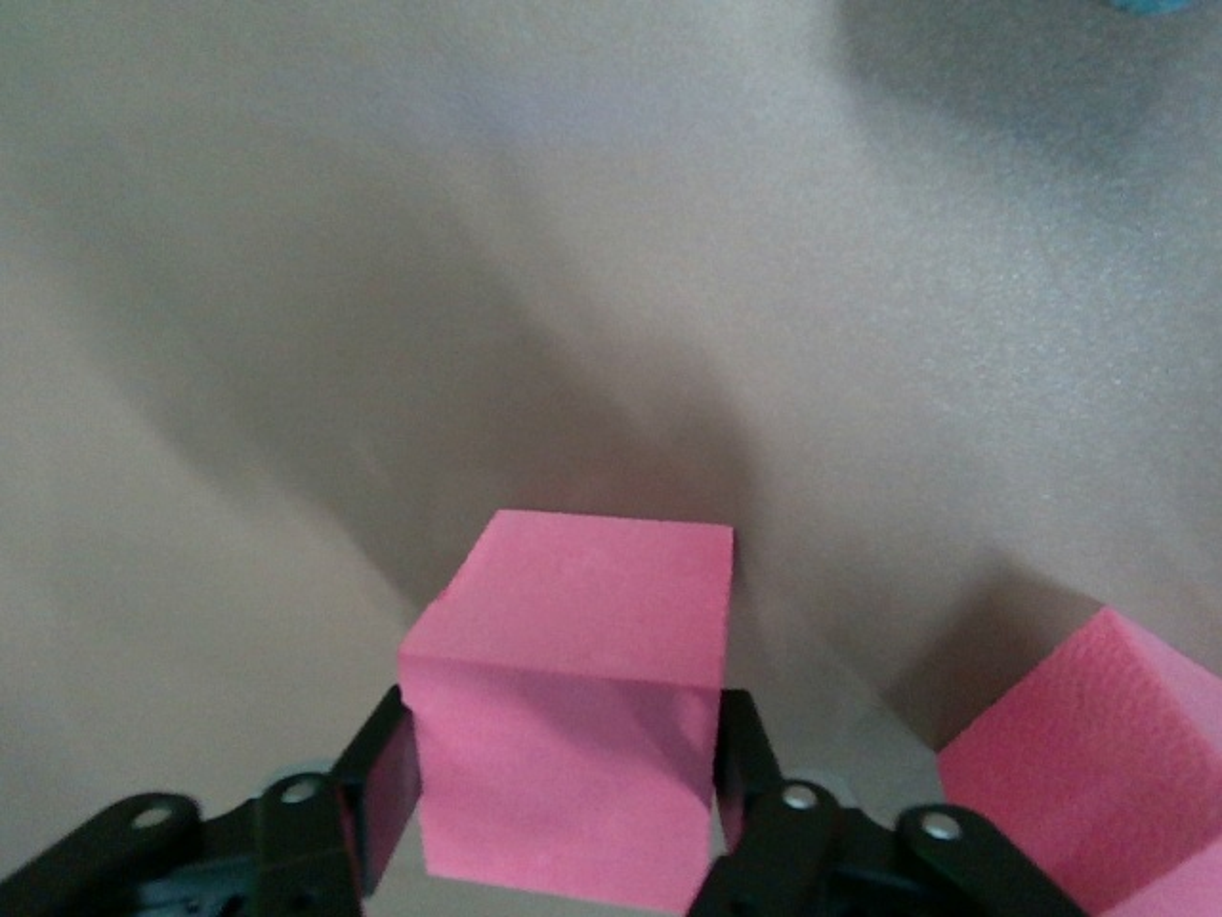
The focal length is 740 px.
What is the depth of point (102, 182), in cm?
17.2
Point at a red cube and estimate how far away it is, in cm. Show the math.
Position in the image: (575, 726)
Edge pixels: (402, 697), (716, 721)
Apparent size = √((716 - 402)² + (721 - 697)²) = 315 px
Physical size ≈ 5.8 cm
Depth = focal length × physical size / apparent size = 740 × 5.8 / 315 = 13.6 cm
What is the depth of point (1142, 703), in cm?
14.6
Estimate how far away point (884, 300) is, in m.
0.150
